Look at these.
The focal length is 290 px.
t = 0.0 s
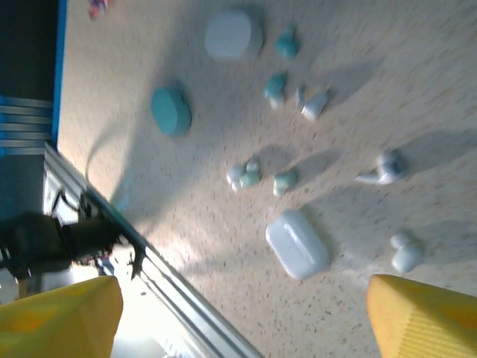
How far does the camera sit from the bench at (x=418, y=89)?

19.9 cm

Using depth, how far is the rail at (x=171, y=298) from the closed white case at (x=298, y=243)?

24.5 cm

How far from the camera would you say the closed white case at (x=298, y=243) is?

24.6 cm

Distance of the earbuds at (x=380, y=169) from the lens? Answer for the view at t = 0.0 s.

21.1 cm

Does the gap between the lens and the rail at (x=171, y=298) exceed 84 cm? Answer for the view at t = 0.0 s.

No

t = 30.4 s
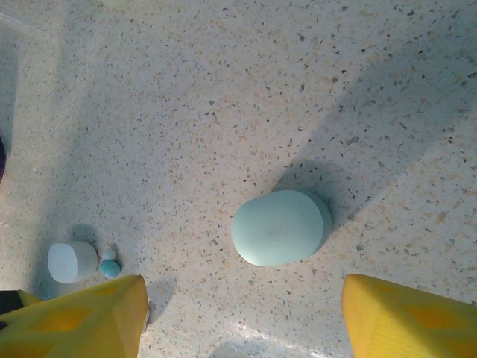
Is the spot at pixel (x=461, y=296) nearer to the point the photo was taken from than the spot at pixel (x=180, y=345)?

Yes

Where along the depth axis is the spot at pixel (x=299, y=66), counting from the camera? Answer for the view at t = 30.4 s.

18.5 cm

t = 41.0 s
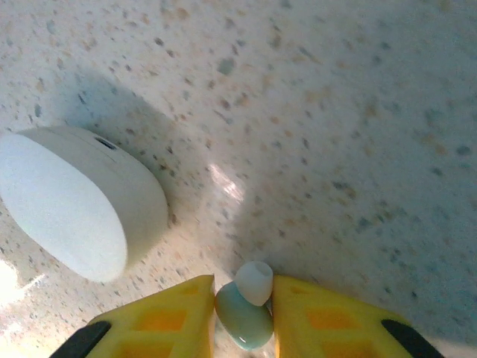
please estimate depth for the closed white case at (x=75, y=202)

8.3 cm

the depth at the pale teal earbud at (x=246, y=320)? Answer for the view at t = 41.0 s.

8.5 cm

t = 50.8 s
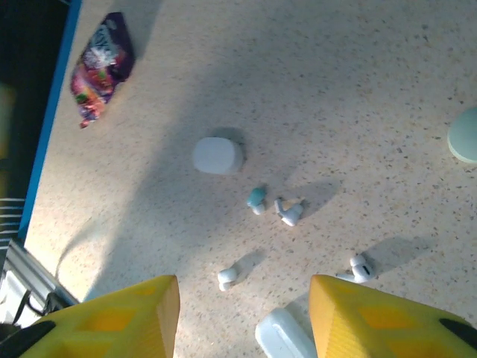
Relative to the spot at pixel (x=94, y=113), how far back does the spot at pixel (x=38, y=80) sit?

13.3 cm

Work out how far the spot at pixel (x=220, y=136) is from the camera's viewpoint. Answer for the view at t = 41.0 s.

8.4 cm

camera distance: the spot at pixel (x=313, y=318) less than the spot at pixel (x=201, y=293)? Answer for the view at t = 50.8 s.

Yes

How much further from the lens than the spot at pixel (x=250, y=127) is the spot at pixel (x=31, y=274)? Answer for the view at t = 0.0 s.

10.1 cm

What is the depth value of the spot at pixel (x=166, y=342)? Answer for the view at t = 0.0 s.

42.9 cm

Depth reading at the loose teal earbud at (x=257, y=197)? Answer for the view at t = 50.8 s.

30.2 cm

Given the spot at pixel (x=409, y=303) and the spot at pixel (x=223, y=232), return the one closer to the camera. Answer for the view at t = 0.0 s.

The spot at pixel (x=409, y=303)

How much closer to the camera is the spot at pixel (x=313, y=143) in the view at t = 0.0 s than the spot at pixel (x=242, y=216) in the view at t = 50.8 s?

7.2 cm

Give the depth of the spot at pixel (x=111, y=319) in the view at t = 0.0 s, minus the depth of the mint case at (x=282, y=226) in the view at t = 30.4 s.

-7.5 cm

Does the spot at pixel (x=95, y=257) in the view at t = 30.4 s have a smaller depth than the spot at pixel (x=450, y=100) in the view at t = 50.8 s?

No

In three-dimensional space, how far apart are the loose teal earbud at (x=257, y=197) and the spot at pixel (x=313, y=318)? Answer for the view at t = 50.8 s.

21.5 cm

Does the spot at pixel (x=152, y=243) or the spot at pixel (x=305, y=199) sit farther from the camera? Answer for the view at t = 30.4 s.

The spot at pixel (x=152, y=243)

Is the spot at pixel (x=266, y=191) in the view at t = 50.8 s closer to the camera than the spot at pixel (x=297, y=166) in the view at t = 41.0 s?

No

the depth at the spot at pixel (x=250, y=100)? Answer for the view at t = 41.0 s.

7.7 cm

